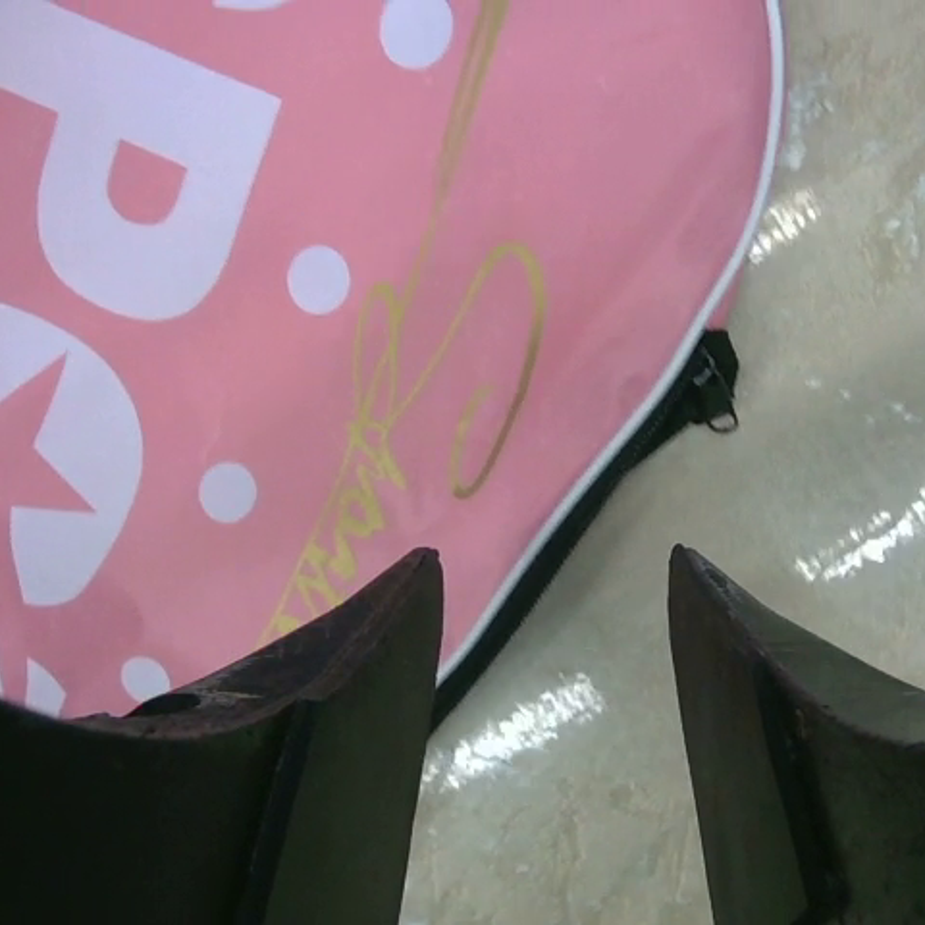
am I lined up on the black zipper at pixel 700,396 to within 20 millimeters -> no
Along the approach vector, what's the offset from the TCP to the black zipper at pixel 700,396? -> Still 70 millimeters.
